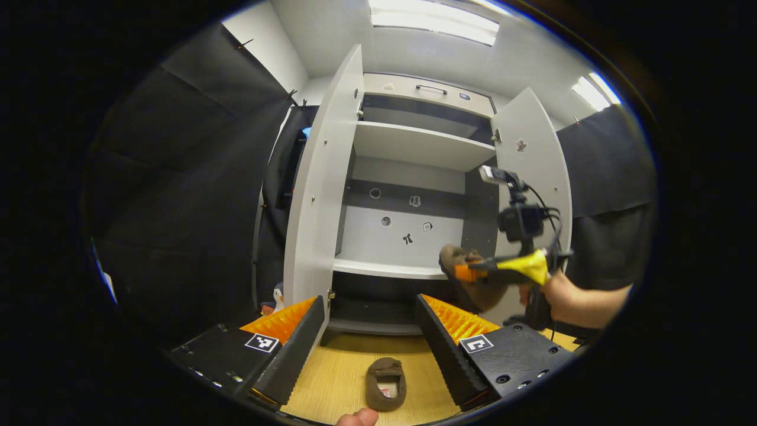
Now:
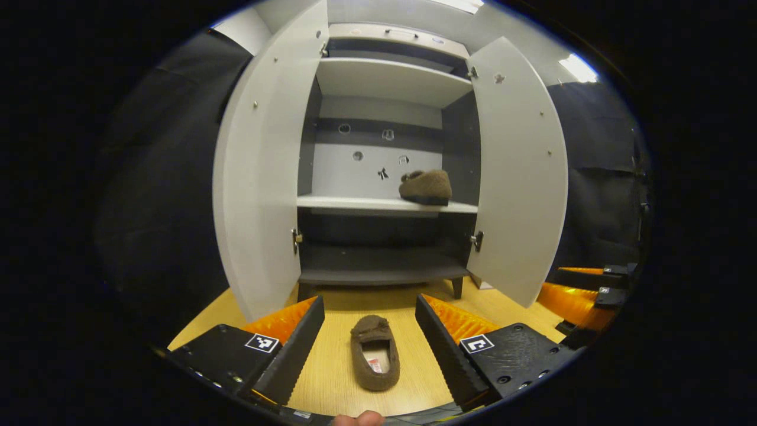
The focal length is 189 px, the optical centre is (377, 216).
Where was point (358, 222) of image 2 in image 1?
[382, 279]
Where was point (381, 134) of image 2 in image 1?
[409, 200]
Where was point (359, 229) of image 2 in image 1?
[382, 285]
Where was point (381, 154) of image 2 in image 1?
[407, 219]
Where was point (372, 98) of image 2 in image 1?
[402, 162]
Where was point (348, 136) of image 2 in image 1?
[378, 201]
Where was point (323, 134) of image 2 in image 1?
[354, 198]
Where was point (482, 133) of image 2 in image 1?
[500, 204]
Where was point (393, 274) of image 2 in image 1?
[410, 329]
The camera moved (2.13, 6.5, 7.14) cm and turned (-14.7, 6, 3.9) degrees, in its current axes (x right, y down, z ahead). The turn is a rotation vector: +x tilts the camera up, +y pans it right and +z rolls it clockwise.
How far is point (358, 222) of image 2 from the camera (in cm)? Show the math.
Match in image 1: (382, 279)
Lens distortion: too large to triangulate
Estimated depth ≈ 64.9 cm
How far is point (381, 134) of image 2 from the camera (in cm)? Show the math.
Match in image 1: (409, 200)
Lens distortion: too large to triangulate
Estimated depth ≈ 59.1 cm
